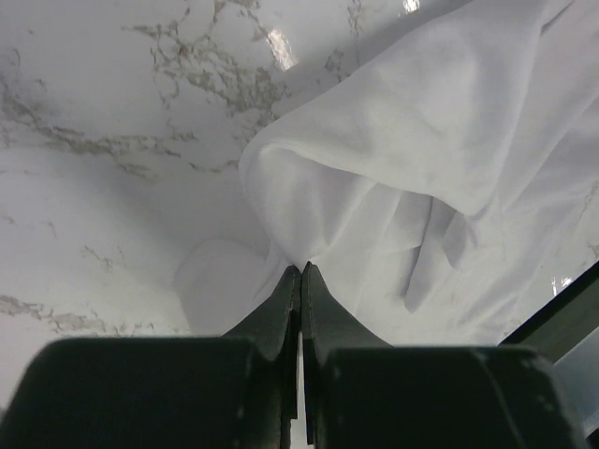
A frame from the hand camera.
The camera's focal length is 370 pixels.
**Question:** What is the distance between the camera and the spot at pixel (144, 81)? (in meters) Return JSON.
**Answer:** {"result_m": 0.166}

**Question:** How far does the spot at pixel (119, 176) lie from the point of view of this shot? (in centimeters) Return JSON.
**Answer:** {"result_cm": 17.9}

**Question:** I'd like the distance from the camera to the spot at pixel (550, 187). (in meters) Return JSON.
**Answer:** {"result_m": 0.306}

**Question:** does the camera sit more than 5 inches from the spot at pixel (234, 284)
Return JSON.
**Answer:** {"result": true}

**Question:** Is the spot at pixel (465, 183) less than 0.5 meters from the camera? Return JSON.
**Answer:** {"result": true}

